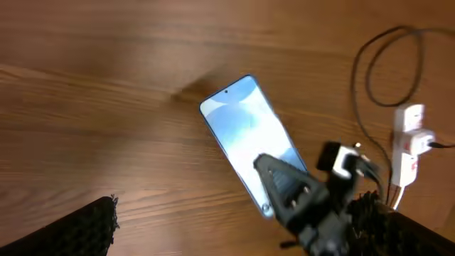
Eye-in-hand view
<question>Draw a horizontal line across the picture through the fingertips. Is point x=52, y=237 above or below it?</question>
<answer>In the picture, point x=52, y=237 is below the fingertips.</answer>
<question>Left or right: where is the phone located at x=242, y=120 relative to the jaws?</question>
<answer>My answer: right.</answer>
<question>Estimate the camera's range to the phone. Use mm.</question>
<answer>Estimated at 259 millimetres.</answer>
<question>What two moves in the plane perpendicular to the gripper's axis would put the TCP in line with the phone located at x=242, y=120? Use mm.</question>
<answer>It's 17 millimetres right and 34 millimetres down in the gripper's frame.</answer>
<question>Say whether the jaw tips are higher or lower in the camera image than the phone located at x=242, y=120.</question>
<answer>The jaw tips are lower in the camera image.</answer>
